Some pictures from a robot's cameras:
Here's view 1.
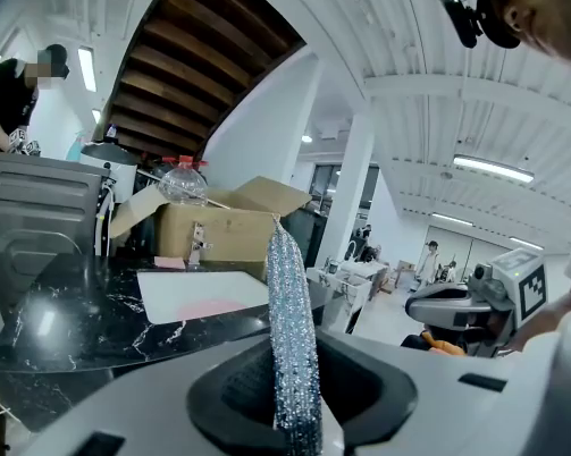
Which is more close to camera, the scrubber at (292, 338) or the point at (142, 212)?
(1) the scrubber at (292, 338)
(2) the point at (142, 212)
(1) the scrubber at (292, 338)
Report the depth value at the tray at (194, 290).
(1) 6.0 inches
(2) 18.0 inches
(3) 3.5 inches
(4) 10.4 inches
(2) 18.0 inches
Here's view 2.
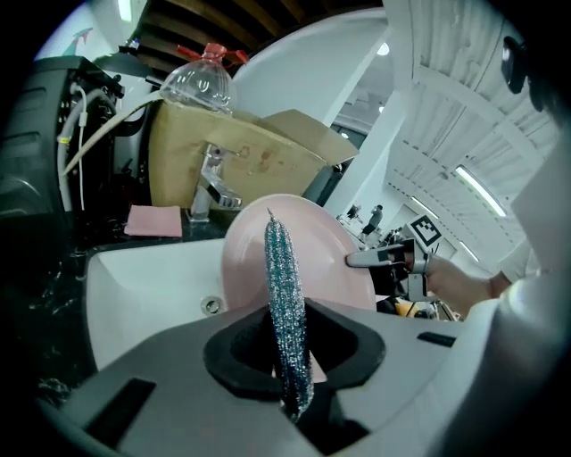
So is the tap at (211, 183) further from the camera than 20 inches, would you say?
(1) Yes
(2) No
(2) No
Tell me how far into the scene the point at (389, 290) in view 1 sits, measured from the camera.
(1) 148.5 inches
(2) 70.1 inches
(1) 148.5 inches
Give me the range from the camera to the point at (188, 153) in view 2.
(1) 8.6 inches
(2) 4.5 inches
(1) 8.6 inches
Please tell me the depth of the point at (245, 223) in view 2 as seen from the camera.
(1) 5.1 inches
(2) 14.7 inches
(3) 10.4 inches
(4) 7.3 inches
(1) 5.1 inches
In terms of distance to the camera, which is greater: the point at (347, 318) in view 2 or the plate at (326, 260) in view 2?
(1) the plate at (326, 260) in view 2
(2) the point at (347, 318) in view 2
(1) the plate at (326, 260) in view 2
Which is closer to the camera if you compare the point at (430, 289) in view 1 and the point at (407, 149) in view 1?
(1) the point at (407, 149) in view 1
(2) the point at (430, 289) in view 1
(2) the point at (430, 289) in view 1
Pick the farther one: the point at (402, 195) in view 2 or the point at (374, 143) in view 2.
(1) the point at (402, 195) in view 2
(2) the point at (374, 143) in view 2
(1) the point at (402, 195) in view 2
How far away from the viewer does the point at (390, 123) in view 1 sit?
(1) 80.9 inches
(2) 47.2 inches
(1) 80.9 inches
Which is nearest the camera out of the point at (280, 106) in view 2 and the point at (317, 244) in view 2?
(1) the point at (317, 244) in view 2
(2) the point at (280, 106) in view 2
(1) the point at (317, 244) in view 2
